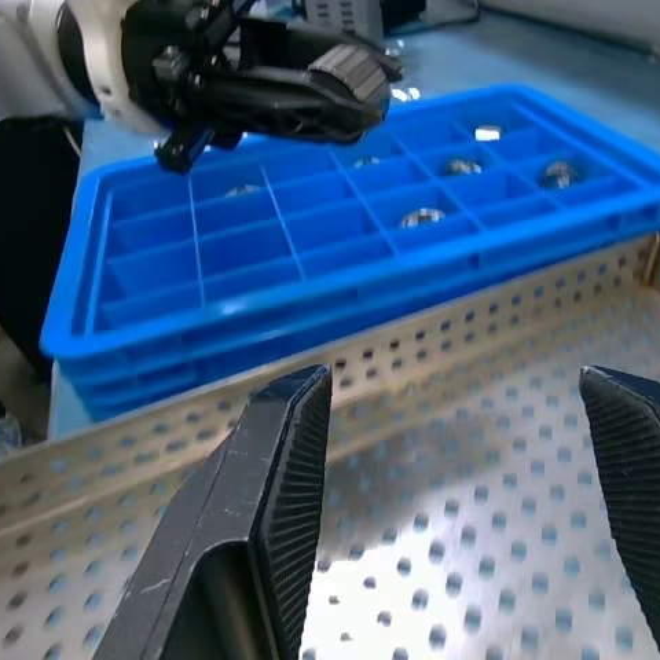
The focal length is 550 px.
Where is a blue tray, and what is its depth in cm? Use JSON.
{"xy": [373, 315], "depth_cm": 27.6}
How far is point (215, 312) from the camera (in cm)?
24.6
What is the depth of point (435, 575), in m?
0.211
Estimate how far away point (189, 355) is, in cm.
25.0
